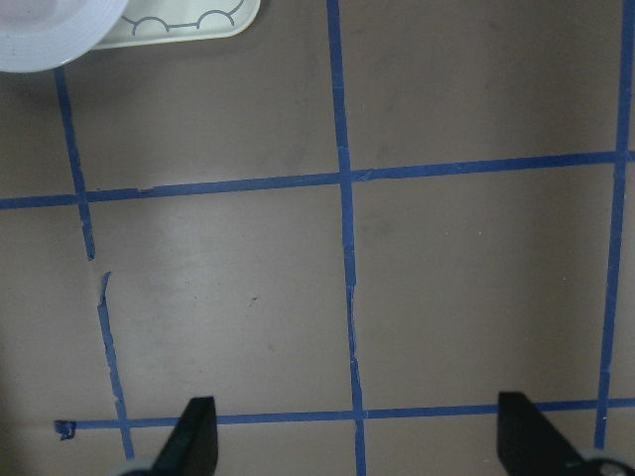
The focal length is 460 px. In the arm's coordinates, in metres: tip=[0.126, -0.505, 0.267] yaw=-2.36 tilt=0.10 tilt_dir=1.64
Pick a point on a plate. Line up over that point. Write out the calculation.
Plate: pixel (45, 34)
Spot straight below the gripper: (351, 252)
Gap right in the image ≈ -0.250 m
Gap up in the image ≈ 0.191 m
Image right, in the arm's axes = (cos(yaw), sin(yaw)) = (cos(-2.36), sin(-2.36)) = (-0.710, -0.704)
Image up, in the arm's axes = (-sin(yaw), cos(yaw)) = (0.704, -0.710)
Move = gap right · image right + gap up · image up = -0.250 · (-0.710, -0.704) + 0.191 · (0.704, -0.710) = (0.312, 0.040) m
New position = tip + move = (0.126, -0.505) + (0.312, 0.040) = (0.438, -0.465) m
Distance to move = √(0.312² + 0.040²) = 0.315 m
Lined up to begin with (within 0.02 m)? 0.315 ≥ 0.02, so no
